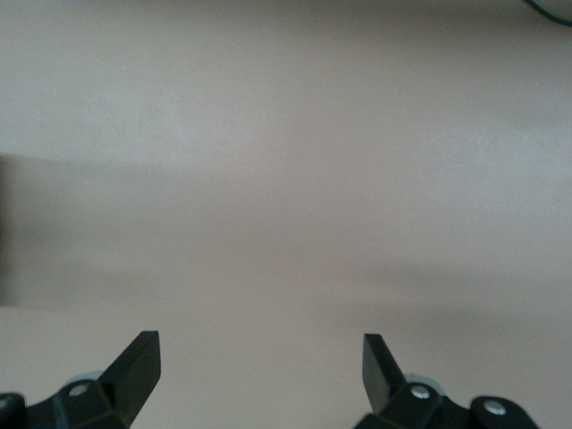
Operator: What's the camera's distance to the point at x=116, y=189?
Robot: That's 0.553 m.
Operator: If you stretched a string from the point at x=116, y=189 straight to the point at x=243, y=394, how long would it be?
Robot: approx 0.400 m
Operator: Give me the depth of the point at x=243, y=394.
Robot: Maybe 0.581 m.
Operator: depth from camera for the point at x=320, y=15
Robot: Its depth is about 0.516 m.
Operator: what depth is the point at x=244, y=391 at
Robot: I'd estimate 0.580 m.
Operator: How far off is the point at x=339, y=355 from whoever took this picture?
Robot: Depth: 0.568 m.
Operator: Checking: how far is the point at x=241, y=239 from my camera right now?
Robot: Roughly 0.554 m.
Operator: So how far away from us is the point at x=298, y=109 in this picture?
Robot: Its depth is about 0.531 m.
